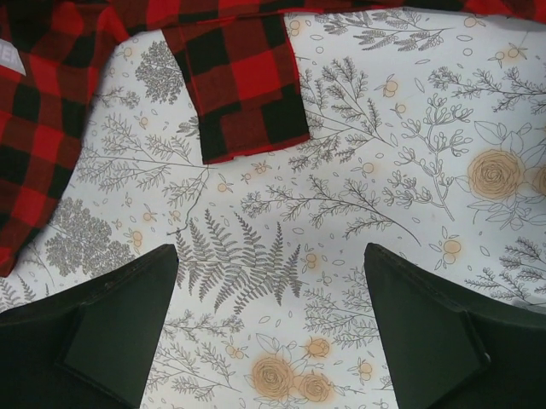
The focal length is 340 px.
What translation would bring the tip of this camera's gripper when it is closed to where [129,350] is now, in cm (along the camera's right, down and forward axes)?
(-4.2, 2.4, -4.9)

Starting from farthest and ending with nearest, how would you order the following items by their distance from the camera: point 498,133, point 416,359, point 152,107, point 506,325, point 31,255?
point 31,255, point 152,107, point 498,133, point 416,359, point 506,325

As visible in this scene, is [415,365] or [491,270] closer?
[415,365]

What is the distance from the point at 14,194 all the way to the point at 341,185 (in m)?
0.36

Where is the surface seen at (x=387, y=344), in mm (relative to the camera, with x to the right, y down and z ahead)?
(42, 50, 121)

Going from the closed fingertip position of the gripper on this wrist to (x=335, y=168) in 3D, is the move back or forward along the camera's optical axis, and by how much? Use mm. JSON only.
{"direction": "forward", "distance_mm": 142}

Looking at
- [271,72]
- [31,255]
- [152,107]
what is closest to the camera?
[271,72]

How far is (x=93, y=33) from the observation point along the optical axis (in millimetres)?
329

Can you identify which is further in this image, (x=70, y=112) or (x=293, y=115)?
(x=70, y=112)

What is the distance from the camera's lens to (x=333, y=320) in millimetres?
301

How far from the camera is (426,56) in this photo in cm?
26.7

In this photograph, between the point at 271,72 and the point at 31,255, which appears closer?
the point at 271,72

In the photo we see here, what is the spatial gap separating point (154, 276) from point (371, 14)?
27.1 cm

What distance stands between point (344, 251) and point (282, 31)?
20.2cm

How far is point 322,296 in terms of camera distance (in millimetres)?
302

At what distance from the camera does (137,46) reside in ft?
1.09

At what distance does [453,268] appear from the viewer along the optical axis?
0.27m

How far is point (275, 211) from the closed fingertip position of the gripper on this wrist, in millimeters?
159

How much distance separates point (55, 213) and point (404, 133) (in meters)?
0.37

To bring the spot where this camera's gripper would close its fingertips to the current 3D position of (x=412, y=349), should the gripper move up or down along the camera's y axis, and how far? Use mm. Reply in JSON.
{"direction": "down", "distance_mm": 23}

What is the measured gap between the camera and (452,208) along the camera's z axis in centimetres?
27.0

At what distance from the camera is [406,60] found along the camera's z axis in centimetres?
27.1

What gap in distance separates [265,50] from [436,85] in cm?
14.7

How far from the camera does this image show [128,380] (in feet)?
0.33

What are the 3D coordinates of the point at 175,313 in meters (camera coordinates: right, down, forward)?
(-0.100, 0.108, 0.341)

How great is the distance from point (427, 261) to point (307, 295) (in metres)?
0.11

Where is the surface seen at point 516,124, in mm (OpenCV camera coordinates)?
(187, -64, 255)
